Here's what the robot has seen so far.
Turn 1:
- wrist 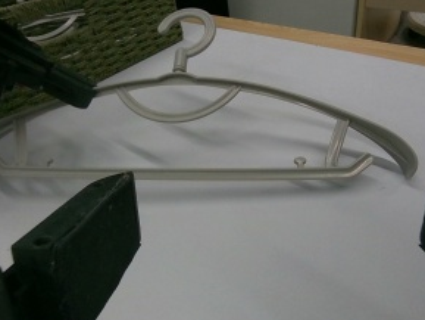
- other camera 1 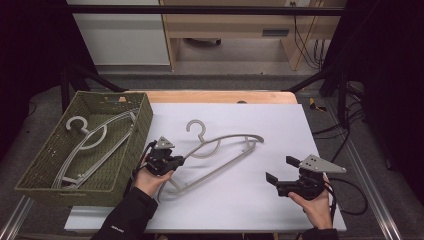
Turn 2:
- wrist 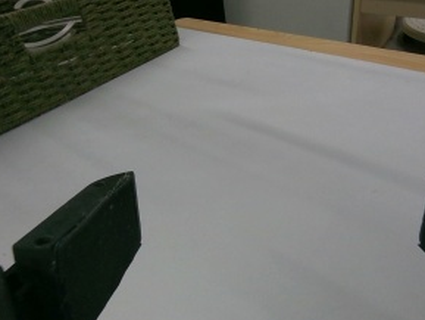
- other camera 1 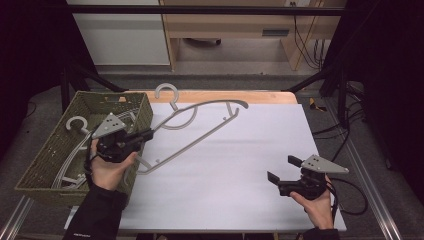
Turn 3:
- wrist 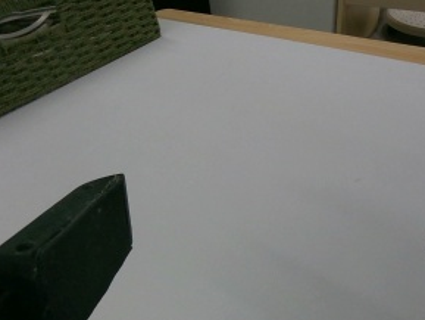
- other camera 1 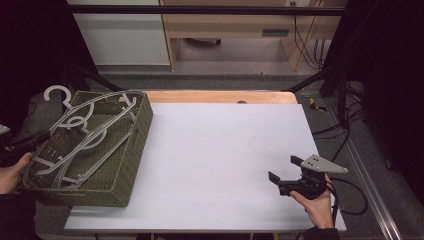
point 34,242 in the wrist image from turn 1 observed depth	6.5 centimeters
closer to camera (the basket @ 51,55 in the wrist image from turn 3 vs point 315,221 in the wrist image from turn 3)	point 315,221 in the wrist image from turn 3
